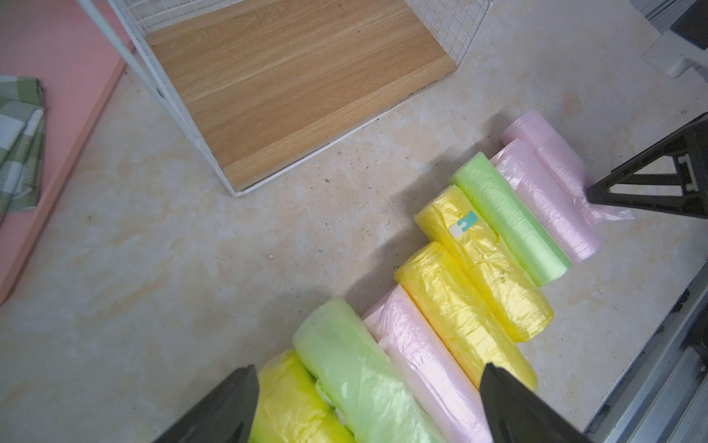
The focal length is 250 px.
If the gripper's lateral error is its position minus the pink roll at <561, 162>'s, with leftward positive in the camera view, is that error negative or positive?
positive

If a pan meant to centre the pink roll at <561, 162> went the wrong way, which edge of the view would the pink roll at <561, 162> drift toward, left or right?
right

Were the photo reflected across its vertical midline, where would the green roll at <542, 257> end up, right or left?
left

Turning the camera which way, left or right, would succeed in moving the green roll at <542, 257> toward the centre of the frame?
right

